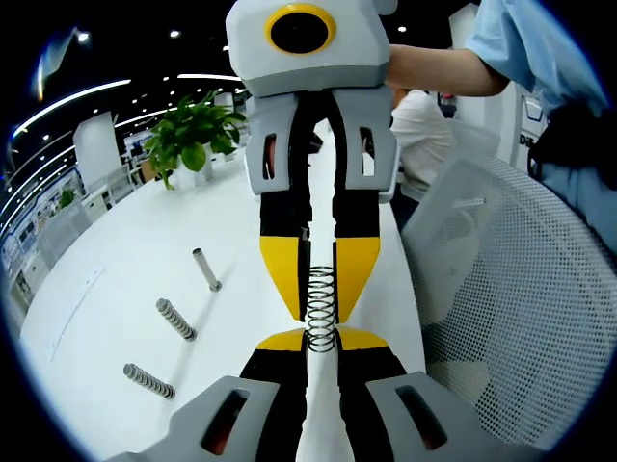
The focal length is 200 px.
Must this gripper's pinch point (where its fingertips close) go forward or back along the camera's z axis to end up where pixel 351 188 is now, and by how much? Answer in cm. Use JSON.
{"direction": "back", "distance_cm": 2.1}

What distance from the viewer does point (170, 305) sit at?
0.147 meters

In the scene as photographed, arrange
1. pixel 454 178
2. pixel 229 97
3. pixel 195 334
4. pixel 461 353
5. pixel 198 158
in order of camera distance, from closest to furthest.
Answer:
pixel 461 353
pixel 195 334
pixel 454 178
pixel 198 158
pixel 229 97

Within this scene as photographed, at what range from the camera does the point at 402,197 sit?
2.876 ft

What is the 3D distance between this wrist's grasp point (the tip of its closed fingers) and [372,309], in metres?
0.097

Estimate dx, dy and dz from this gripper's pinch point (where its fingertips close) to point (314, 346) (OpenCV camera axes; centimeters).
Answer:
(-0.5, 0.9, -0.5)

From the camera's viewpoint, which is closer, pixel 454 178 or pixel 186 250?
pixel 454 178

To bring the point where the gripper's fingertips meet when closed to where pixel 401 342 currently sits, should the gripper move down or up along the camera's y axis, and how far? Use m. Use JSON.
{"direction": "down", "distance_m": 0.041}

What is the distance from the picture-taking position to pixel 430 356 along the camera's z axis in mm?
170

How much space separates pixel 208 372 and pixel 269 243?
0.152 metres

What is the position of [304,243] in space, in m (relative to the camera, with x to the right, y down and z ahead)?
(-0.007, 0.004, 0.105)

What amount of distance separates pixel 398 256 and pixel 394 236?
0.147 ft

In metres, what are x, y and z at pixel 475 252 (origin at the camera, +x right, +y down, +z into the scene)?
(0.169, 0.019, 0.171)

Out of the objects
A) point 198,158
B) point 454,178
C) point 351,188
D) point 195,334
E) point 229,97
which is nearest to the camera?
point 351,188

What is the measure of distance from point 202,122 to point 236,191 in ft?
0.776

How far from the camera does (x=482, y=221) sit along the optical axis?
169 mm

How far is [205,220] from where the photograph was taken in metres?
0.378

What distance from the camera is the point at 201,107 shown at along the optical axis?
1.413ft

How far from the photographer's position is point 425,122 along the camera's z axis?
0.599 m

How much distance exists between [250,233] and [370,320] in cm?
23.3

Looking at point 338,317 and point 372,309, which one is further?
point 372,309

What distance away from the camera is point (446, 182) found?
225 mm

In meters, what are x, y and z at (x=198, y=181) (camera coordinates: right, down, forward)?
(-0.392, -0.175, 0.579)

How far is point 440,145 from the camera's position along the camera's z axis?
0.638m

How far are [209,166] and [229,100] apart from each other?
6.077 meters

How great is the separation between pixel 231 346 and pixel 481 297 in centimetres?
25.1

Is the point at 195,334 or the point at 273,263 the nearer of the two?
the point at 273,263
